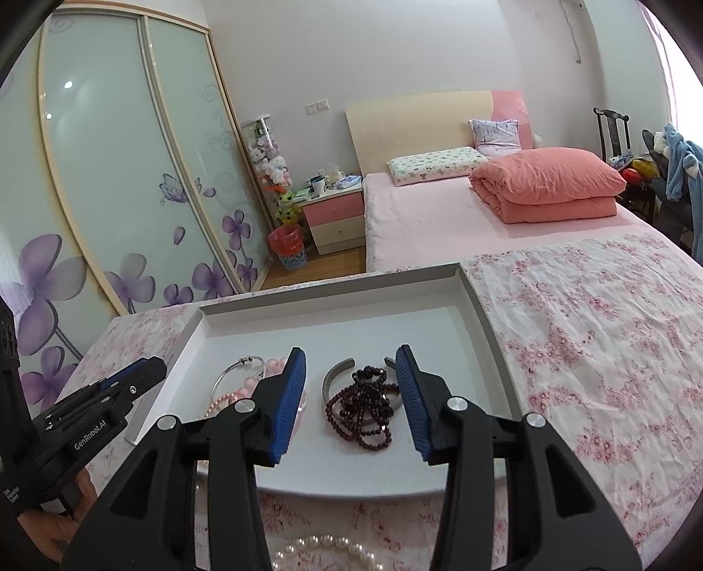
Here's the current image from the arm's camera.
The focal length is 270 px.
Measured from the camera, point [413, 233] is 109cm away.
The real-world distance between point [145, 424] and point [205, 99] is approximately 213cm.
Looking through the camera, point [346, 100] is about 175cm away.
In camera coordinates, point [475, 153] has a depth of 158cm.
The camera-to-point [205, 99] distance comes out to 143cm.
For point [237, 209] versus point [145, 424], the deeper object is point [237, 209].
